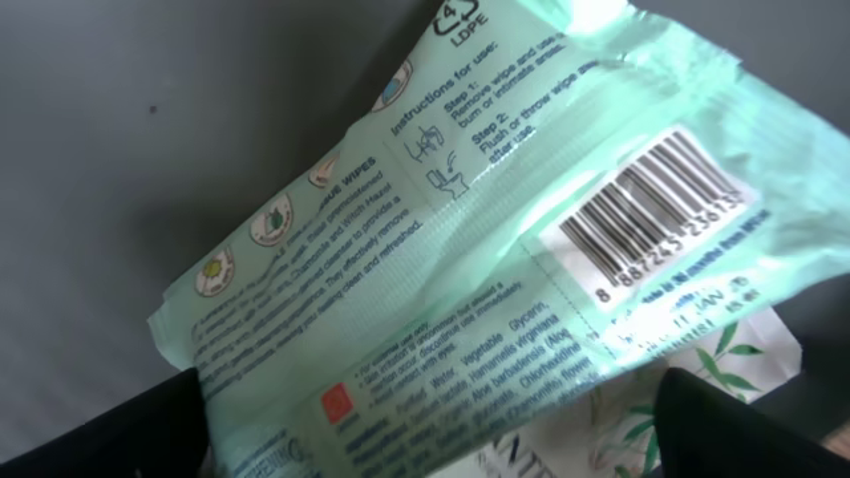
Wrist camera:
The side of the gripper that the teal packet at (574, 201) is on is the right.
